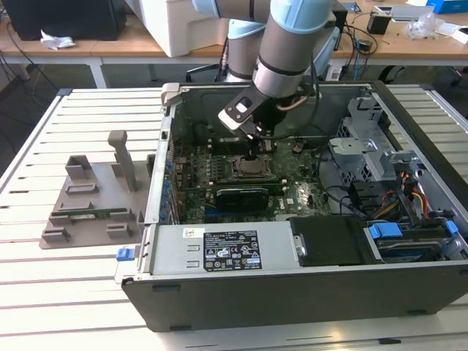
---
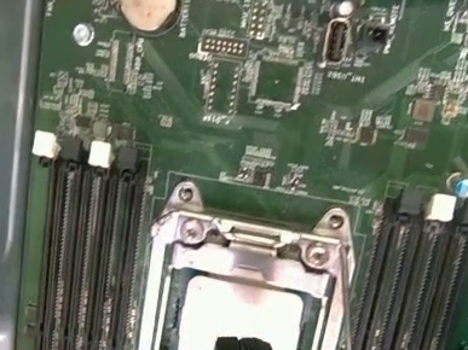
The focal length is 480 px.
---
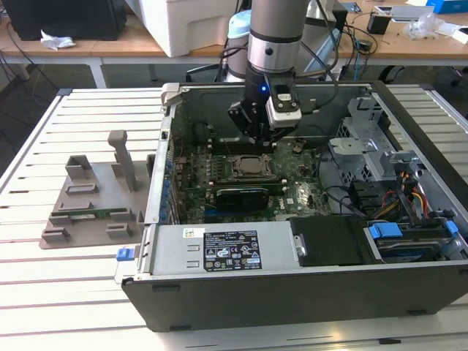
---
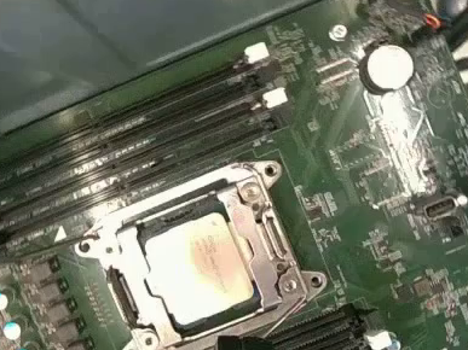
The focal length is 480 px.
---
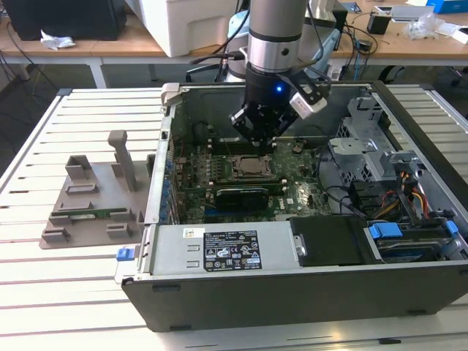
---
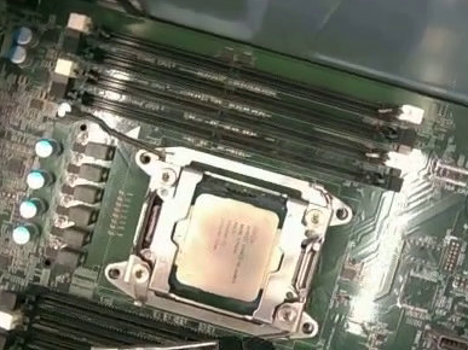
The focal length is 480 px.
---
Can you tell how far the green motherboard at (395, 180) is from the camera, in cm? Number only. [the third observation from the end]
22.7

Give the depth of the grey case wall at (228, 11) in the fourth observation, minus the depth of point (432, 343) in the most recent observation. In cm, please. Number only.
-4.2

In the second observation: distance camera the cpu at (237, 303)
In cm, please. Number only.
18.0

